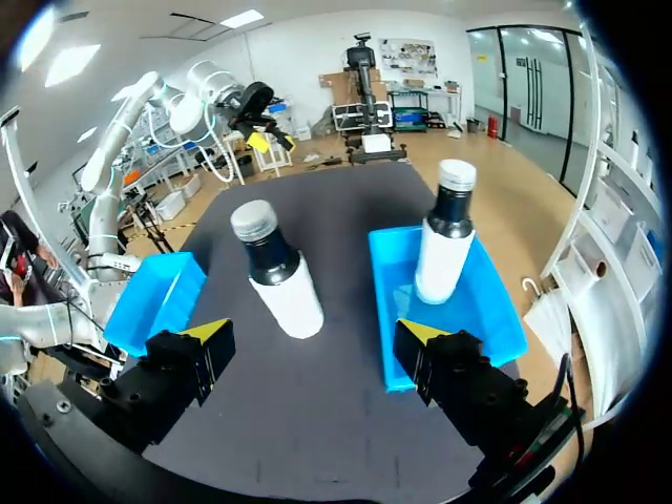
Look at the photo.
<question>Which is the narrower of the two in the real world, the bottle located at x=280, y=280 or the cap located at x=253, y=219?</question>
<answer>the cap</answer>
<question>Along the camera's axes, how far is it from the cap located at x=253, y=219 to the bottle located at x=280, y=280 in each of left/right, up/down and forward/back? Give it in centimetres. No need to be exact.</question>
<answer>2 centimetres to the right; 6 centimetres down; 3 centimetres forward</answer>
